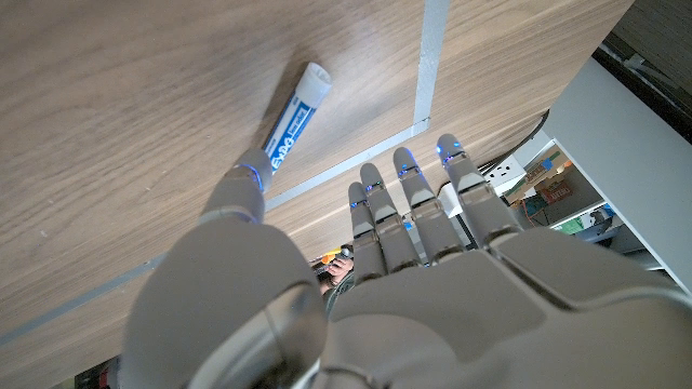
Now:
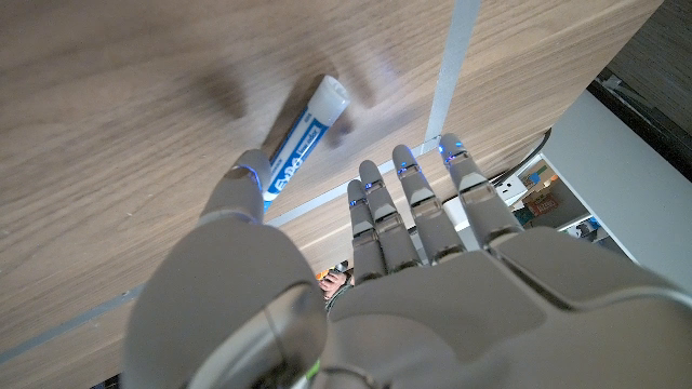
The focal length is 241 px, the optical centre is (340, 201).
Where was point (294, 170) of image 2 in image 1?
[287, 149]
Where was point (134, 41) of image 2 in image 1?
[147, 38]
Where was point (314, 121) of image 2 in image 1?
[300, 104]
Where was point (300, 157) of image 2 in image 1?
[291, 137]
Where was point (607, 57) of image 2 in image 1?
[598, 36]
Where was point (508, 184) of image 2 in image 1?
[507, 167]
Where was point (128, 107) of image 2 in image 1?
[143, 94]
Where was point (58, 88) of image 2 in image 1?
[90, 78]
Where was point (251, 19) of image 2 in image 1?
[240, 16]
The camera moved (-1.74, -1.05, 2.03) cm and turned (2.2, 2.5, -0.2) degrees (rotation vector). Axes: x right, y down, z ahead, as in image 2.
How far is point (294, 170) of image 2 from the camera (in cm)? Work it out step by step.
In image 1: (287, 149)
Lens distortion: small
Without the rotation = (287, 149) rotated by (-2.2, -2.5, 0.2) degrees = (276, 158)
Shift in x = 276 - 294 = -18 px
Pixels from centre = 276 - 340 = -64 px
Depth = (focal length * move right - pixels from centre * move ahead) / shift = (241 * (-1.74) - (-64) * 2.03) / (-18) = (-419.34 - (-129.92)) / (-18) = -289.42 / (-18) = 16.1 cm
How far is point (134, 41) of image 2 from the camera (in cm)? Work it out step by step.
In image 1: (147, 38)
Lens distortion: small, but non-square pixels can throw off triangulation
Depth by eye: about 9.1 cm
